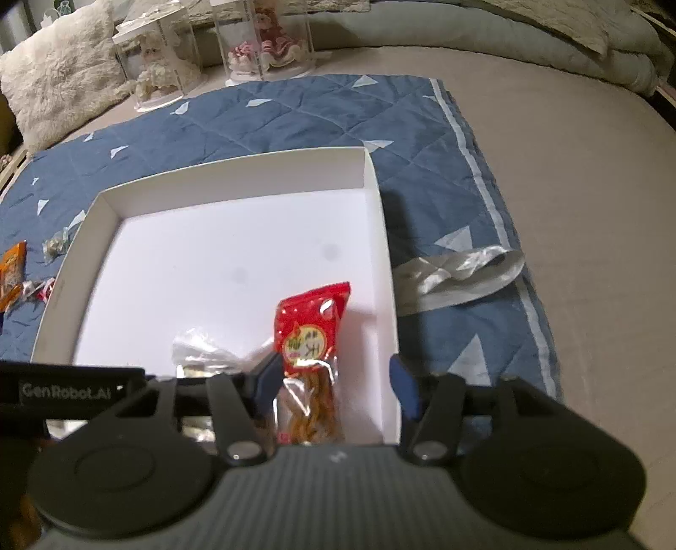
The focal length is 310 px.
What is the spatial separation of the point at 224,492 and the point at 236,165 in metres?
0.299

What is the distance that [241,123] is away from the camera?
0.395 metres

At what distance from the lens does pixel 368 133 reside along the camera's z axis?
366mm

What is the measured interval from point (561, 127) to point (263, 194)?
0.526m

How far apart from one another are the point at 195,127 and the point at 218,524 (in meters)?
0.509

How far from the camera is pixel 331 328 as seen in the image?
18.2 cm

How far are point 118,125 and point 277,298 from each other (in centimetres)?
58.3

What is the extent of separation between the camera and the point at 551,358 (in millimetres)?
205

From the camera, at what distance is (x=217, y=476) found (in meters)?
0.048

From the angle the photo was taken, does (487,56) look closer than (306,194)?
No

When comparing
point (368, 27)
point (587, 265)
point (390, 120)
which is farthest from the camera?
point (368, 27)

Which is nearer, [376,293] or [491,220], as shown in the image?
[376,293]

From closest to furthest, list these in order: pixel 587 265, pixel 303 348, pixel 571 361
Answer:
1. pixel 303 348
2. pixel 571 361
3. pixel 587 265

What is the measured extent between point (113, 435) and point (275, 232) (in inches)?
9.92

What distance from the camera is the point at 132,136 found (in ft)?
1.429

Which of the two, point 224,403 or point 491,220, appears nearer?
point 224,403

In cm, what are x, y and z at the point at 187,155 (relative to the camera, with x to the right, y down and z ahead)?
(-20.7, -18.3, 37.1)

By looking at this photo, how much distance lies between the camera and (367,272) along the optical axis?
258 mm

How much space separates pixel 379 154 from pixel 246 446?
35.1 centimetres

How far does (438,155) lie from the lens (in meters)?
0.337

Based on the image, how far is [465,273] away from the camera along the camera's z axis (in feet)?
0.778

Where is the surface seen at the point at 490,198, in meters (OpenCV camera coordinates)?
(0.167, -0.098, 0.304)

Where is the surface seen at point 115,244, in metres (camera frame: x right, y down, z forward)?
(-0.267, -0.052, 0.306)
